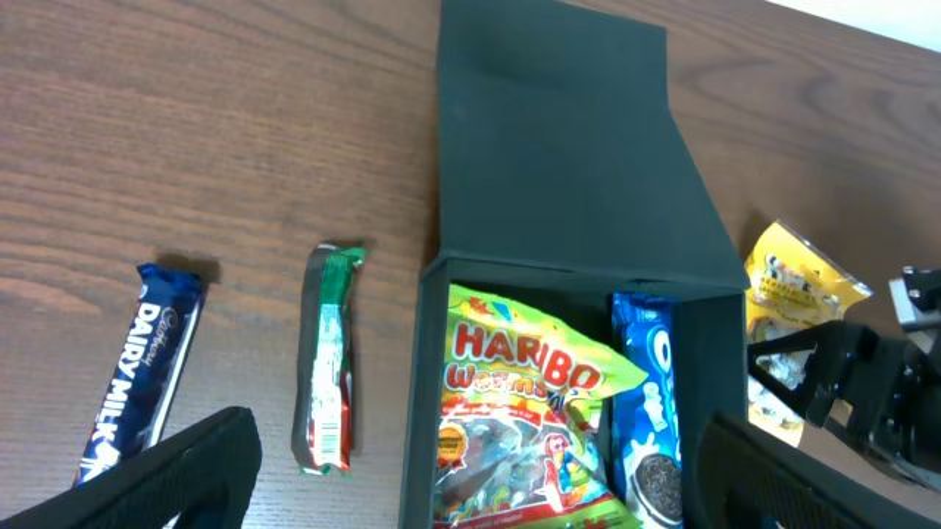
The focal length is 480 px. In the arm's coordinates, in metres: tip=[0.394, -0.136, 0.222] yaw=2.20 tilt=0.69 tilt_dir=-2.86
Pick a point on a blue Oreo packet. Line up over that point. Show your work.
Blue Oreo packet: pixel (644, 428)
Where the gripper would land: (376, 378)
Error right in the image ≈ 0.172 m
Error up in the image ≈ -0.031 m
Image right, in the arm's axes = (cos(yaw), sin(yaw)) = (cos(2.20), sin(2.20)) = (-0.589, 0.808)
Image up, in the arm's axes = (-sin(yaw), cos(yaw)) = (-0.808, -0.589)
Move = error right × image right + error up × image up = 0.172 × (-0.589, 0.808) + (-0.031) × (-0.808, -0.589) = (-0.076, 0.157) m
Target = tip + move = (0.394, -0.136) + (-0.076, 0.157) = (0.318, 0.021) m
Length of the move = √((-0.076)² + 0.157²) = 0.174 m
Lined up before the move (within 0.02 m)? 0.174 ≥ 0.02, so no
